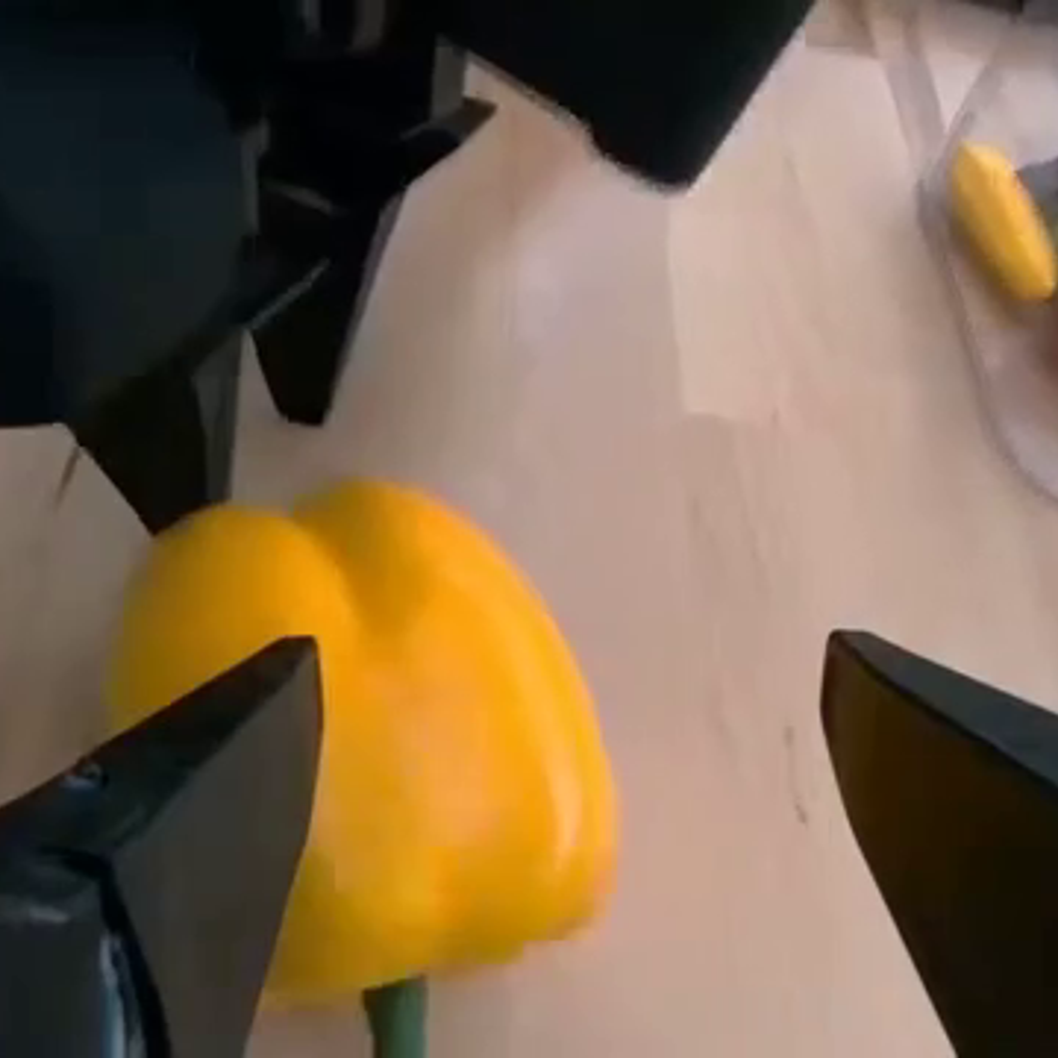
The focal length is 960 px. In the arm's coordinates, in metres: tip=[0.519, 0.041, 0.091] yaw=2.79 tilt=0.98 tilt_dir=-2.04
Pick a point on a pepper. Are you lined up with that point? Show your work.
Pepper: pixel (374, 739)
Spot straight below the gripper: (512, 779)
Error right in the picture ≈ -0.019 m
Error up in the picture ≈ 0.003 m
Picture right, in the arm's axes = (cos(yaw), sin(yaw)) = (cos(2.79), sin(2.79)) = (-0.939, 0.344)
Picture up, in the arm's axes = (-sin(yaw), cos(yaw)) = (-0.344, -0.939)
Move = error right * picture right + error up * picture up = -0.019 * (-0.939, 0.344) + 0.003 * (-0.344, -0.939) = (0.017, -0.009) m
New position = tip + move = (0.519, 0.041) + (0.017, -0.009) = (0.536, 0.032) m
Length of the move = sqrt(0.017^2 + (-0.009)^2) = 0.019 m
Lined up (within 0.02 m)? 0.019 < 0.02, so yes
